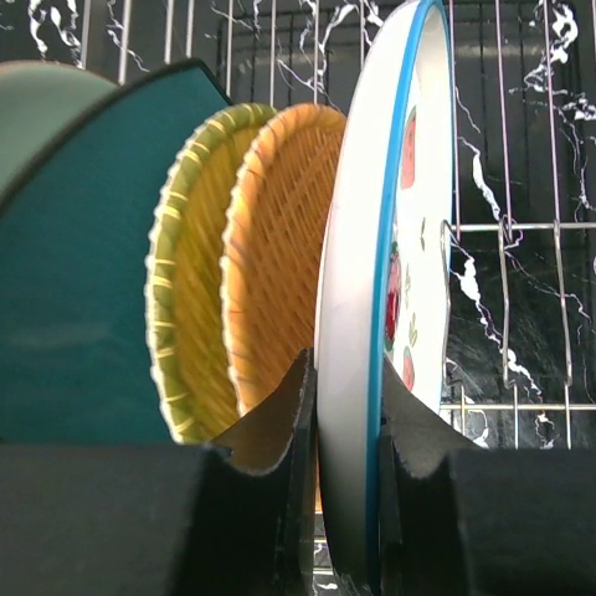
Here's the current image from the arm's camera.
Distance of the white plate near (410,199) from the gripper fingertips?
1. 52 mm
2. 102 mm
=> 2
